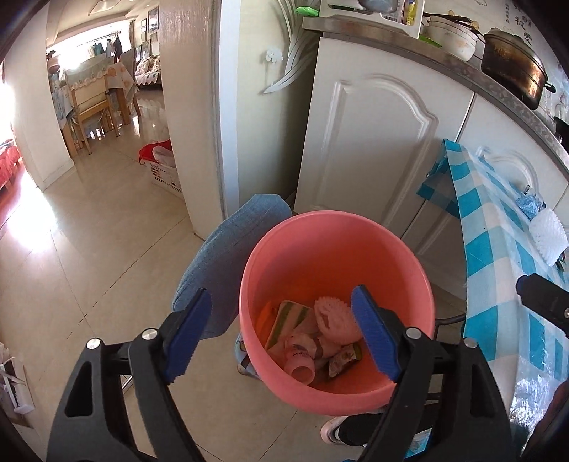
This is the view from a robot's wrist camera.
What's the as-the-crow-flies distance from the spot at pixel 298,137 to the spot at pixel 333,161, in mm? Roughly is fine. Return JSON.
=> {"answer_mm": 216}
Based on this photo, what's the distance between the spot at pixel 101,216 and the spot at pixel 288,367, in mm? Roughly is fine. Return JSON.
=> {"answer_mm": 1240}
Which one is more in the foreground, the spot at pixel 115,233 or the spot at pixel 288,367? Return JSON.
=> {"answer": "spot at pixel 288,367"}
please estimate depth for the spot at pixel 371,207
Measure in mm. Roughly is fine. Return JSON.
=> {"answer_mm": 643}
Identify whichever of the spot at pixel 101,216 and the spot at pixel 333,161 lies farther from the camera. Return JSON.
=> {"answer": "spot at pixel 101,216"}
What's the depth of the spot at pixel 296,359 in this frame, in mm? Roughly is fine. Return JSON.
=> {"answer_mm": 233}
What's the range from the camera to the spot at pixel 298,137, in mm? Roughly is fine. Return JSON.
=> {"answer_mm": 755}
